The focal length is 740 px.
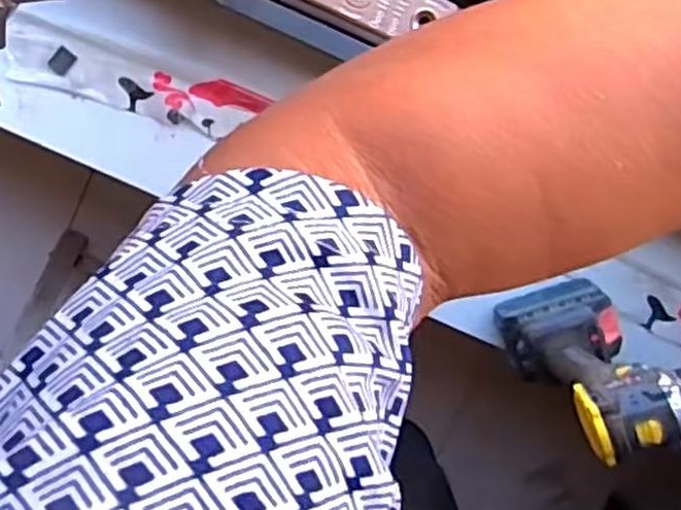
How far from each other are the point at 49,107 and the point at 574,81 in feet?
2.253

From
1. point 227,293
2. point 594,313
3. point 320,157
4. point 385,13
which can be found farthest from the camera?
point 594,313

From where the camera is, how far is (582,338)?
0.769 m

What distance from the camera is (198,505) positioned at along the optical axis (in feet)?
0.493

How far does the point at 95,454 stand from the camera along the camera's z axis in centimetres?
15.2

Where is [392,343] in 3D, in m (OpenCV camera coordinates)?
(0.012, 0.021, 0.194)

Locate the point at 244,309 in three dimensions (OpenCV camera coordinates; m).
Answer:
(-0.022, 0.012, 0.172)

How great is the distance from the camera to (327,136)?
200 mm

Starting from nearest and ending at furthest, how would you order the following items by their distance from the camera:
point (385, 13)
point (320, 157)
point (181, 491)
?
point (181, 491) → point (320, 157) → point (385, 13)

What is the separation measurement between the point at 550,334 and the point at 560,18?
609 mm

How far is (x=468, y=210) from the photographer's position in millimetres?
203

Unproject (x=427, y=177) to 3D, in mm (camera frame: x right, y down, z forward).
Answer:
(22, -21, 198)

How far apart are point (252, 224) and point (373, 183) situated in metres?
0.035

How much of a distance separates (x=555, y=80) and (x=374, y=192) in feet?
0.183

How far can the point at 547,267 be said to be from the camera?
234mm

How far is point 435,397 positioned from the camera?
4.719ft

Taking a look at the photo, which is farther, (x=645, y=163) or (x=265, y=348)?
(x=645, y=163)

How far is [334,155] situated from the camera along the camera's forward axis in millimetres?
198

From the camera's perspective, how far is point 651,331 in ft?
2.865

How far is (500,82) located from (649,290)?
0.730m

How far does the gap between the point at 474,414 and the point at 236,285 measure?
1321 mm

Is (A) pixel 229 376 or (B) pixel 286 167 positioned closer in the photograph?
(A) pixel 229 376

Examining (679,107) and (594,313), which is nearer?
(679,107)
